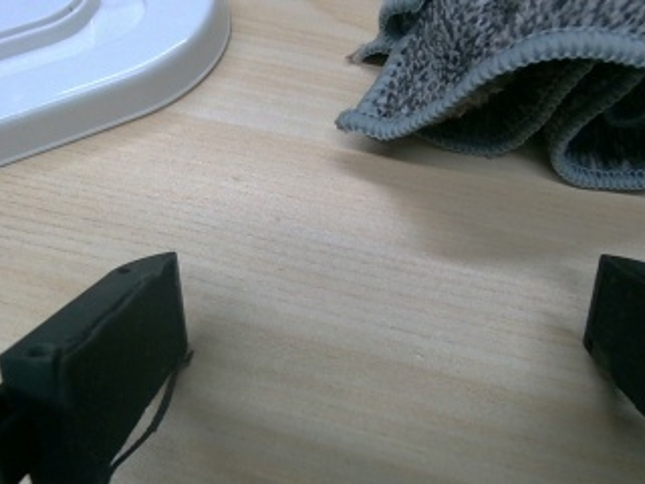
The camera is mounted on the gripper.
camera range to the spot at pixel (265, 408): 9.2 centimetres.
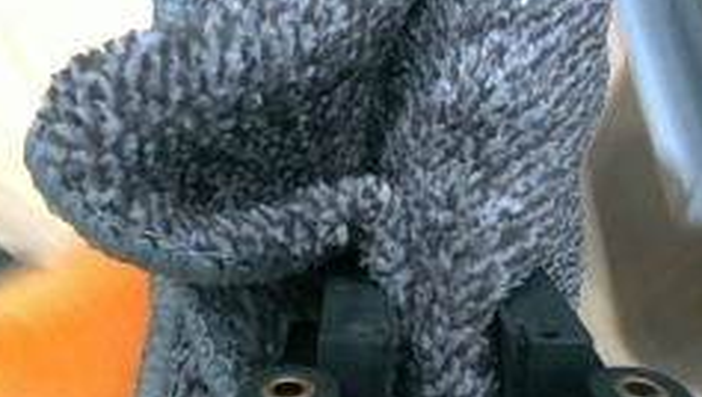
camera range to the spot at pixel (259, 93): 7.9 centimetres.
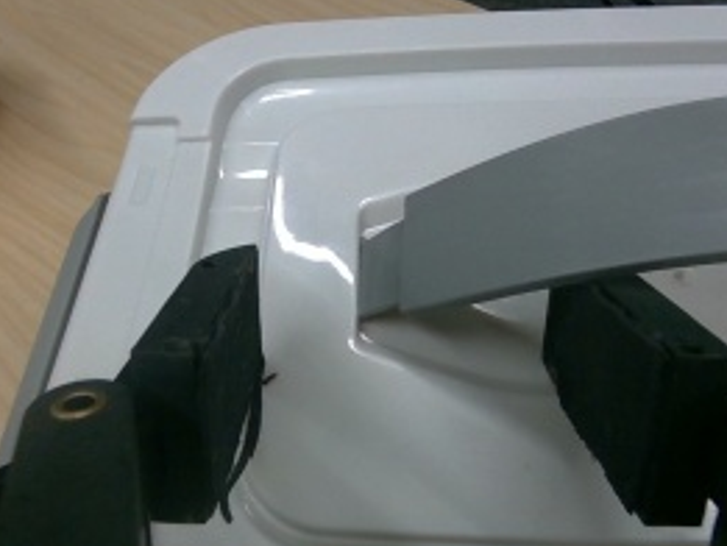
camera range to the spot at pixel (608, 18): 19.7 centimetres.
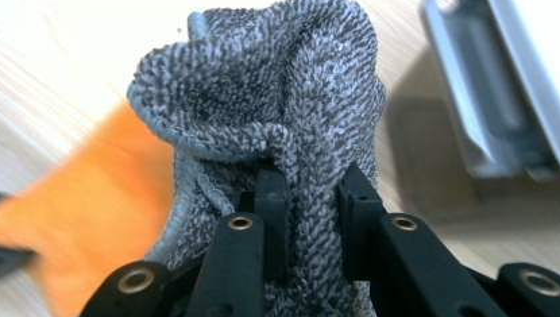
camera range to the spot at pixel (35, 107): 19.1 centimetres.
